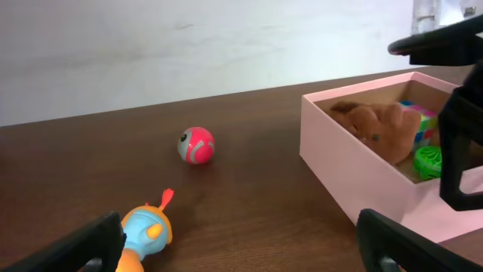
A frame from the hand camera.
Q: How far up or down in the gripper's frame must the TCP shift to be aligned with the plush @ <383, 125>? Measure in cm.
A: Down by 5.1 centimeters
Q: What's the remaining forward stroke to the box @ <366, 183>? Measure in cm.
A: 12.8 centimeters
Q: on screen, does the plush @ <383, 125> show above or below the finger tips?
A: Above
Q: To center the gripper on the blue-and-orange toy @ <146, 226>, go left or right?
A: Left
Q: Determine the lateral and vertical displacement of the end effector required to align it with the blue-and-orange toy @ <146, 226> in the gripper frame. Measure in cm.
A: Left by 9.7 centimeters, then down by 11.5 centimeters
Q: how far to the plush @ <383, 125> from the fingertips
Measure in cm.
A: 28.4 centimeters
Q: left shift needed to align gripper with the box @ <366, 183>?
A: No
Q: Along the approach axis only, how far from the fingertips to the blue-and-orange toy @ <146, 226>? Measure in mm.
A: 109 millimeters
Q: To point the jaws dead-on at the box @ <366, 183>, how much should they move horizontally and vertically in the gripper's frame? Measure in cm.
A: Right by 12.3 centimeters, then down by 7.8 centimeters
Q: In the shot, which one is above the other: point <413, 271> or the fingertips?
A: The fingertips
